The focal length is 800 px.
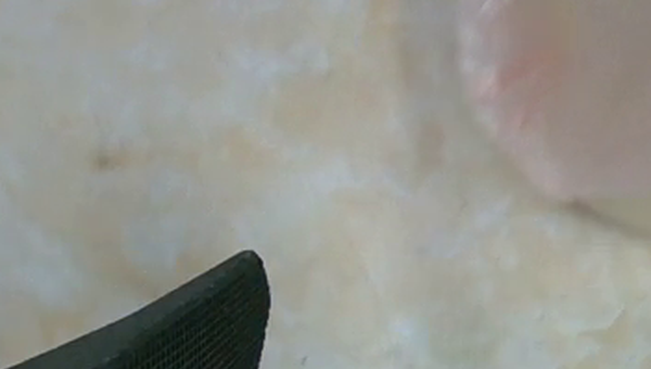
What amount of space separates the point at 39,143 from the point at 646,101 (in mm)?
256

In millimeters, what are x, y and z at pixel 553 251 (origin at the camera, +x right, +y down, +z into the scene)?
(107, 32, 366)

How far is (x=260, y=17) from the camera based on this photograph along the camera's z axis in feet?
1.329

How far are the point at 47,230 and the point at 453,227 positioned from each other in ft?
0.557

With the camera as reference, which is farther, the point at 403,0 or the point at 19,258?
the point at 403,0

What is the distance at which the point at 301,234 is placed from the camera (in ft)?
1.191

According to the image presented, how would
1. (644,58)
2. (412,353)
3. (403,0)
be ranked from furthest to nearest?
(403,0)
(412,353)
(644,58)

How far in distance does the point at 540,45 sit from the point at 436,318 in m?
0.139

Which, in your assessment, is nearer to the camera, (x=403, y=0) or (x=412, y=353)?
(x=412, y=353)

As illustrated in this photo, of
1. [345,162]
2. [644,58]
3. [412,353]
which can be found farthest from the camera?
[345,162]

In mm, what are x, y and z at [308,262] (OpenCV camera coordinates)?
(-5, 34, 358)

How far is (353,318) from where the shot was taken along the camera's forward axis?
1.147ft

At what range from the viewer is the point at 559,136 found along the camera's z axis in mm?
278

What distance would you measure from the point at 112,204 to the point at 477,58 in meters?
0.172

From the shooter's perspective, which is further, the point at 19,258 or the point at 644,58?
the point at 19,258

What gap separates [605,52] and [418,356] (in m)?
0.162

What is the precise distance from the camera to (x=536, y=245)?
14.44 inches

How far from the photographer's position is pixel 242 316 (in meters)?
0.140

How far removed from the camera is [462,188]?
1.233 ft

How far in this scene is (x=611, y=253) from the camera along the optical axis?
367 mm

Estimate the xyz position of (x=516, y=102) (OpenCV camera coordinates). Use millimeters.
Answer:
(69, -29, 281)

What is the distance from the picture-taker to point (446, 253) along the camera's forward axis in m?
0.363

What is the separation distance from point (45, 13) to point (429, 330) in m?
0.227
